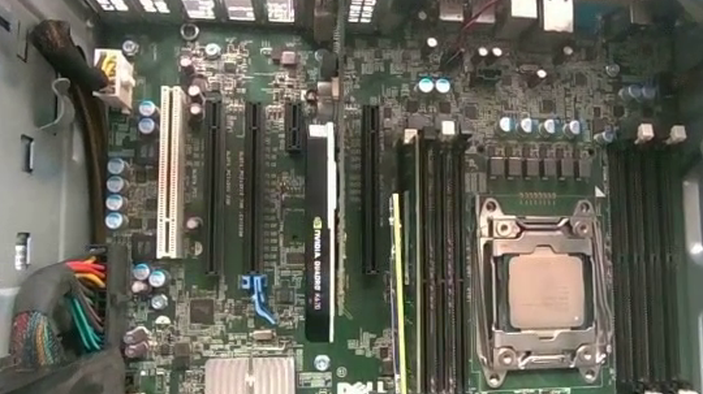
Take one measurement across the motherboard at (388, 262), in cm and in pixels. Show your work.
Physical size ≈ 26.2 cm
Edge pixels: (133, 268), (617, 258)
Apparent size = √((617 - 133)² + (268 - 258)²) = 484 px
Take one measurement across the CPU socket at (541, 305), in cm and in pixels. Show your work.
Physical size ≈ 8.2 cm
Edge pixels: (539, 217), (543, 368)
Apparent size = √((543 - 539)² + (368 - 217)²) = 151 px
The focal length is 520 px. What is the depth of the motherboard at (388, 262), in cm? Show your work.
Distance = focal length × physical size / apparent size = 520 × 26.2 / 484 = 28.1 cm
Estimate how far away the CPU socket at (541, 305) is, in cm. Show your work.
Distance = focal length × physical size / apparent size = 520 × 8.2 / 151 = 28.2 cm
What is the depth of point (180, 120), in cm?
25.6
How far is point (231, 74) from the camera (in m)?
0.274
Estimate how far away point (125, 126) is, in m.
0.263
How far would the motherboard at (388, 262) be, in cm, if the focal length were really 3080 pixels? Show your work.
Distance = focal length × physical size / apparent size = 3080 × 26.2 / 484 = 166.7 cm
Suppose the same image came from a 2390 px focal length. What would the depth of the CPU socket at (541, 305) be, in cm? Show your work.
Distance = focal length × physical size / apparent size = 2390 × 8.2 / 151 = 129.8 cm
